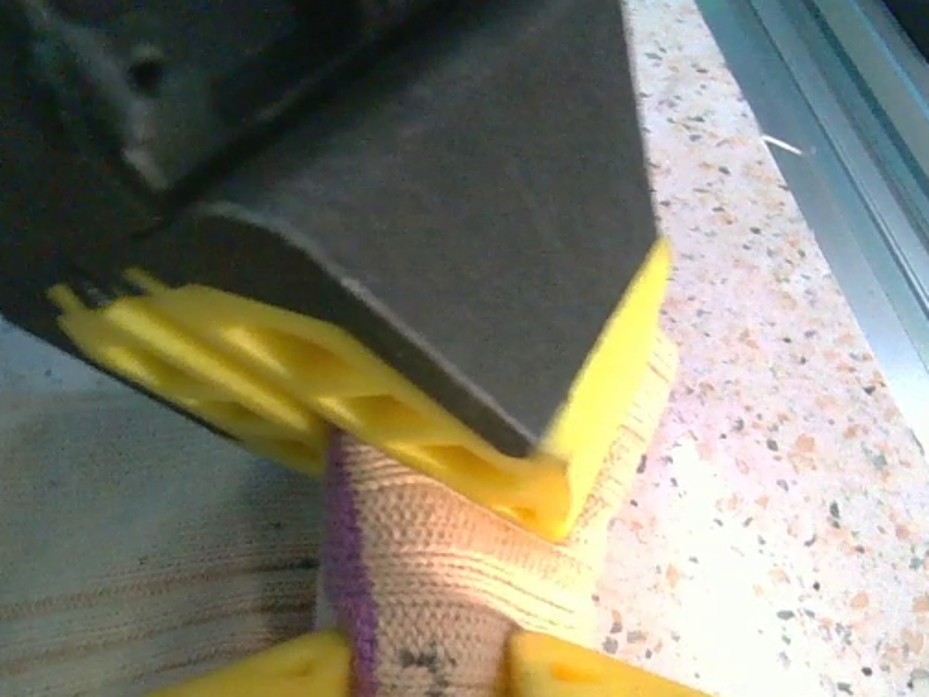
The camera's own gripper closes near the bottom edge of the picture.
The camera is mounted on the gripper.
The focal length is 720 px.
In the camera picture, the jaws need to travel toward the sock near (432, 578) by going up.
